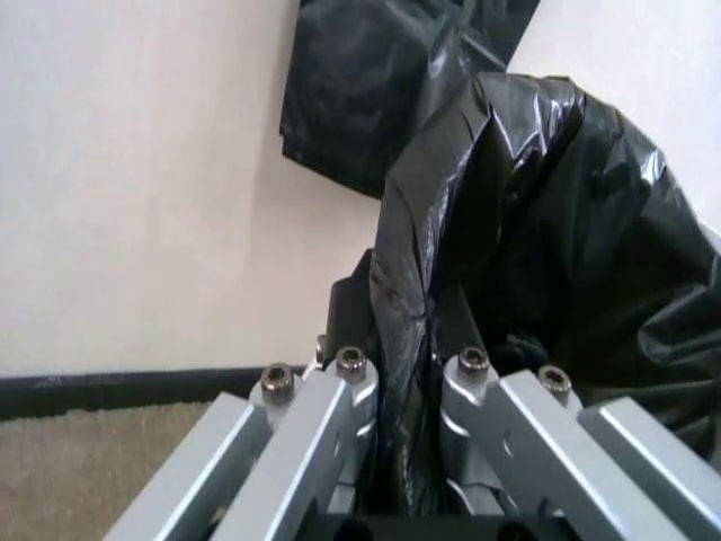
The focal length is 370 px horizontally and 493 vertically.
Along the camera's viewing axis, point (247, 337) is 53 centimetres out.
